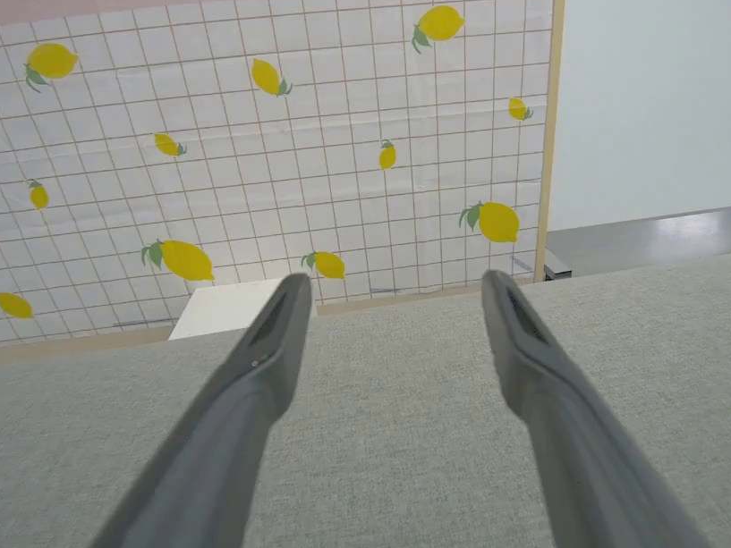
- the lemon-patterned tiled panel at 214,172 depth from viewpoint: 30 inches
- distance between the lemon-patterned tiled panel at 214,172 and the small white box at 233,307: 9 inches
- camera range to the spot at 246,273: 34 inches
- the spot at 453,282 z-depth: 36 inches
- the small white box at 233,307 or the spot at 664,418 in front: the spot at 664,418
